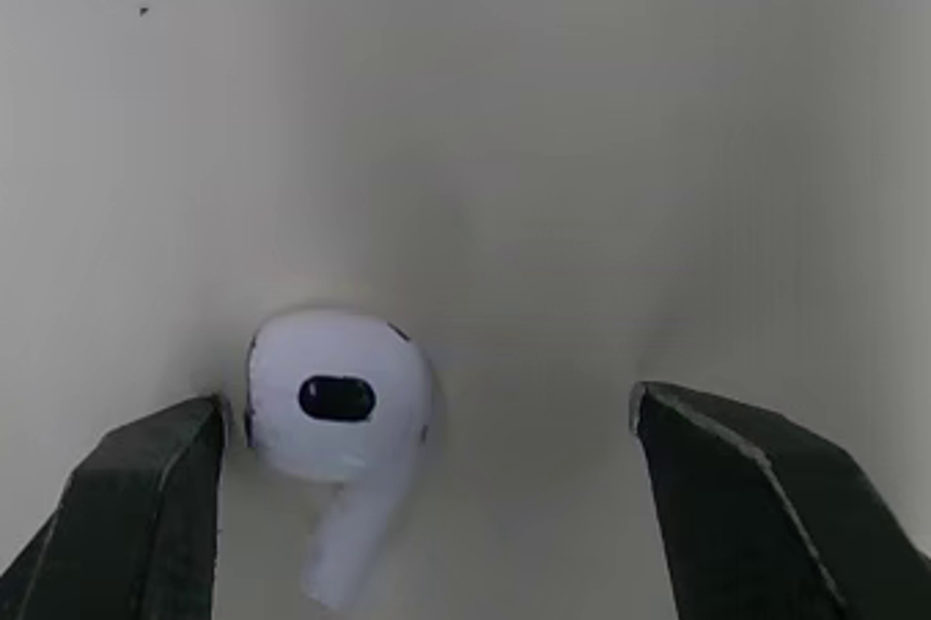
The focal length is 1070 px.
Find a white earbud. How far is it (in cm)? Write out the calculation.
Pixel: (339, 396)
Edges: (265, 459), (418, 459)
Size in pixels = 418 - 265 = 153 px
Actual size ≈ 1.4 cm
Distance from the camera = focal length * actual size / size in pixels = 1070 * 1.4 / 153 = 9.8 cm
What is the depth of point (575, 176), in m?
0.095
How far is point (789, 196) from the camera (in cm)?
9.7
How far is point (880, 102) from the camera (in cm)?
9.4
